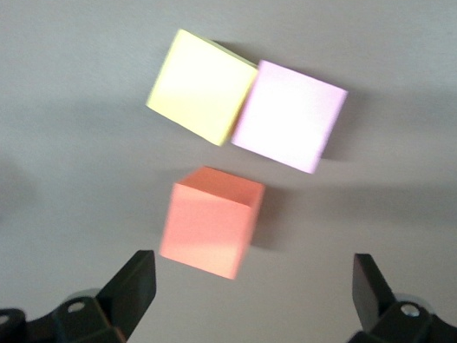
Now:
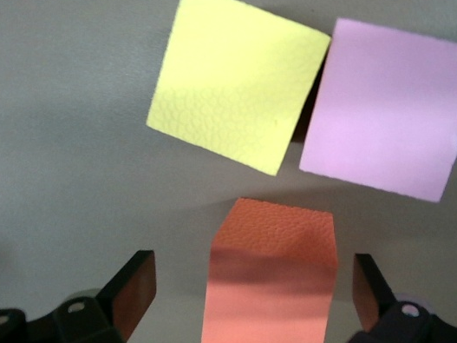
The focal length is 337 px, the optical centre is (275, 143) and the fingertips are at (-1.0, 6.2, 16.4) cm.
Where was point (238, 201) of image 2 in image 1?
[201, 168]
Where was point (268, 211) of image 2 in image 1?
[219, 175]
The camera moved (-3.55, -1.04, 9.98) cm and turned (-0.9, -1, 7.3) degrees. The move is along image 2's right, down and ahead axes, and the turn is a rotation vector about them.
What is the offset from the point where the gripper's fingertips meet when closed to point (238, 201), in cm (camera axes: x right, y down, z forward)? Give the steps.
In image 1: (201, 168)
Lens distortion: small
Corrected for the turn = (201, 168) rotated by (0.9, 1, -7.3) degrees = (211, 171)
Disparity in y = 171 - 201 = -30 px
Pixels from centre = 171 - 143 = 28 px
Depth = (focal length * move down - pixels from centre * move ahead) / disparity = (337 * (-1.04) - 28 * 9.98) / (-30) = (-350.48 - 279.44) / (-30) = -629.92 / (-30) = 21.0 cm
Right of the camera = (x - centre x) * depth / focal length = (238 - 275) * 21.0 / 337 = -2.3 cm
Down from the camera = (y - centre y) * depth / focal length = (201 - 143) * 21.0 / 337 = 3.6 cm
From the fingertips = (right, down, depth) - fingertips = (-2.3, 3.6, 21.0) - (-1.0, 6.2, 16.4) = (-1.3, -2.6, 4.6) cm
Would closing now pinch that exact spot? no
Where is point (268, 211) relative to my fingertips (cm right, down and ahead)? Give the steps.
In image 1: (219, 175)
Lens distortion: small
Corrected for the turn = (219, 175) rotated by (0.9, 1, -7.3) degrees = (229, 176)
Disparity in x = 229 - 268 = -39 px
Pixels from centre = 229 - 275 = -46 px
Depth = (focal length * move right - pixels from centre * move ahead) / disparity = (337 * (-3.55) - (-46) * 9.98) / (-39) = (-1196.35 - (-459.08)) / (-39) = -737.27 / (-39) = 18.9 cm
Right of the camera = (x - centre x) * depth / focal length = (268 - 275) * 18.9 / 337 = -0.4 cm
Down from the camera = (y - centre y) * depth / focal length = (211 - 143) * 18.9 / 337 = 3.8 cm
From the fingertips = (right, down, depth) - fingertips = (-0.4, 3.8, 18.9) - (-1.0, 6.2, 16.4) = (0.6, -2.4, 2.5) cm
Would closing now pinch that exact spot? no
